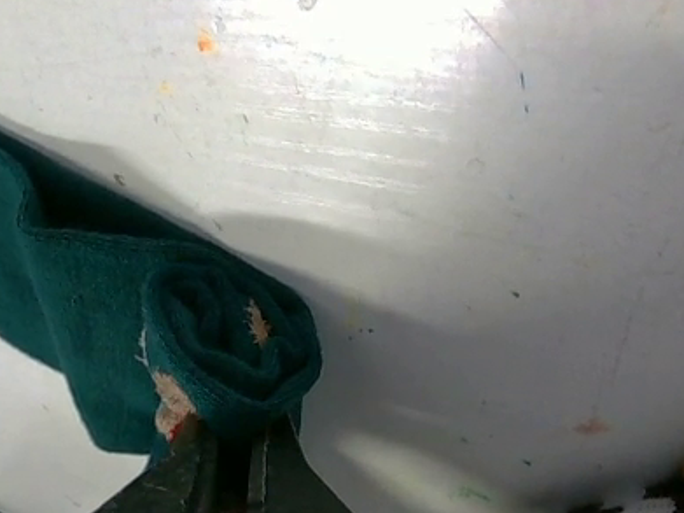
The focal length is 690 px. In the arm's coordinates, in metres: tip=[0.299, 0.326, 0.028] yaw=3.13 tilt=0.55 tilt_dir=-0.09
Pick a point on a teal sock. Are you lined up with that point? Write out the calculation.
Teal sock: pixel (161, 330)
Where the gripper would land: (280, 364)
Offset right in the picture ≈ -0.013 m
Offset up in the picture ≈ 0.026 m
Picture right, in the arm's axes = (cos(yaw), sin(yaw)) = (cos(3.13), sin(3.13)) = (-1.000, 0.012)
Picture up, in the arm's axes = (-sin(yaw), cos(yaw)) = (-0.012, -1.000)
Move = offset right × picture right + offset up × picture up = -0.013 × (-1.000, 0.012) + 0.026 × (-0.012, -1.000) = (0.013, -0.026) m
New position = tip + move = (0.299, 0.326) + (0.013, -0.026) = (0.312, 0.300) m
Length of the move = √(0.013² + (-0.026)²) = 0.029 m
Lined up (within 0.02 m)? 0.029 ≥ 0.02, so no
